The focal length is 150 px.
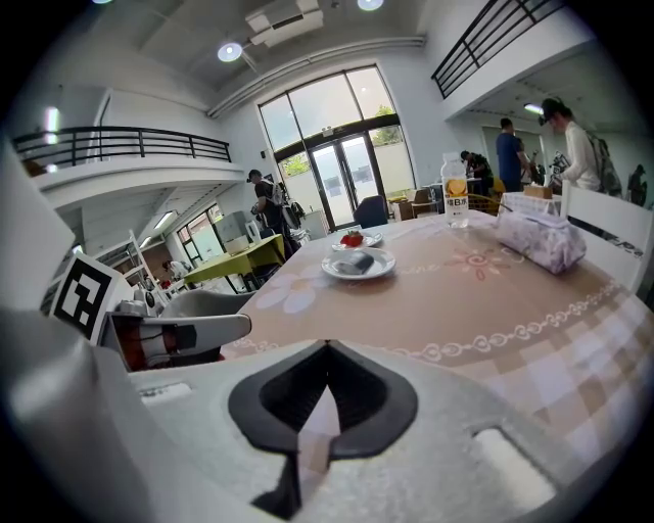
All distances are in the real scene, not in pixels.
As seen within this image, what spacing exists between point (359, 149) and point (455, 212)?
4.186m

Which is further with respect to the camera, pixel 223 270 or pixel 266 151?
pixel 266 151

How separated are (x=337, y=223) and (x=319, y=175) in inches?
55.31

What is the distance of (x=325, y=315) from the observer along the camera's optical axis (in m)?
0.208

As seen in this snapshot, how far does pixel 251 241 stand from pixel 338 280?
132.3 centimetres

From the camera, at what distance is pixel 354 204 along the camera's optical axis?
399.9cm

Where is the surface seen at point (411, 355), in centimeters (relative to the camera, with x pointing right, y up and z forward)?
(7.6, -8.7, 11.9)

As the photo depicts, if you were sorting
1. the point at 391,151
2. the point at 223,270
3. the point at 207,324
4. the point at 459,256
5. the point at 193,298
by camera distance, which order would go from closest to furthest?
the point at 207,324
the point at 459,256
the point at 193,298
the point at 223,270
the point at 391,151

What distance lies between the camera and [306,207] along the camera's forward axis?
414.1 cm

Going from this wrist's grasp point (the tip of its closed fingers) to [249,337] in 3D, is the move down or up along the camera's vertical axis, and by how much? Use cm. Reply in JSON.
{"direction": "down", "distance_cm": 5.9}

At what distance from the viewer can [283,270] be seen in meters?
0.417

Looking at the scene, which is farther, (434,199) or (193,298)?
(434,199)

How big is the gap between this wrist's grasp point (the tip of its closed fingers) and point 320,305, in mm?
124

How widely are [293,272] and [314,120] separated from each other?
4.588 m

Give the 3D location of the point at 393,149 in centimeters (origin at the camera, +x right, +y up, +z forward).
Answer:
(168.2, 287.0, 326.5)

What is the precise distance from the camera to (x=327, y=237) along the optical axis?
2.007ft

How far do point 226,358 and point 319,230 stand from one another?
3720mm

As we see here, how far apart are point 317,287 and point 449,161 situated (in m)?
0.436

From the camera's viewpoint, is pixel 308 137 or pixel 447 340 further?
pixel 308 137

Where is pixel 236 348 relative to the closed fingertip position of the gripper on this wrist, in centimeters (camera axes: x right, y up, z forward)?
(-12.2, -7.0, 7.7)

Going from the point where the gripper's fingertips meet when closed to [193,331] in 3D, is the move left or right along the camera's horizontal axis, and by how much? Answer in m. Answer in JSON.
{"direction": "left", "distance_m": 0.100}

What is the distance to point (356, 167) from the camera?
362.0 centimetres

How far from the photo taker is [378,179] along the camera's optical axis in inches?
142.49

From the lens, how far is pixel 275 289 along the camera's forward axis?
1.065ft

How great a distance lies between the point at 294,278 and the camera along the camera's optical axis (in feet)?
1.143

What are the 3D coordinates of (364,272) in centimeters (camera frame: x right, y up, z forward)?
(6.5, -1.9, 27.1)

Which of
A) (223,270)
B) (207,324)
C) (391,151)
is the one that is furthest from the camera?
(391,151)
